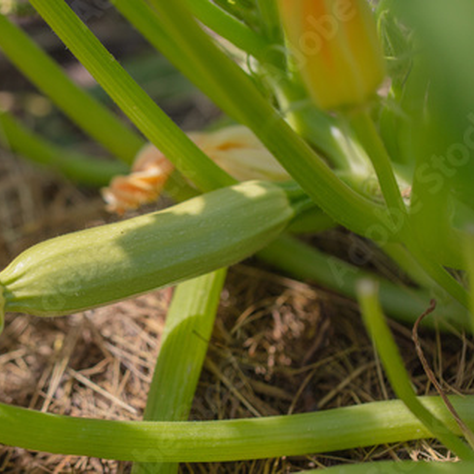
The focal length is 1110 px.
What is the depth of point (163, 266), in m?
0.48
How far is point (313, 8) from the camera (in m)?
0.38
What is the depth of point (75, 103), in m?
0.62
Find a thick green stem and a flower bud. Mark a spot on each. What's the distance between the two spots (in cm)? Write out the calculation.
Thick green stem: at (181, 355), depth ≈ 52.0 cm
Flower bud: at (214, 145), depth ≈ 55.2 cm
Difference across the image ≈ 10.2 cm
Depth difference = 55.2 − 52.0 = 3.2 cm
Total distance = √(difference across the image² + depth difference²) = √(10.2² + 3.2²) = 10.7 cm
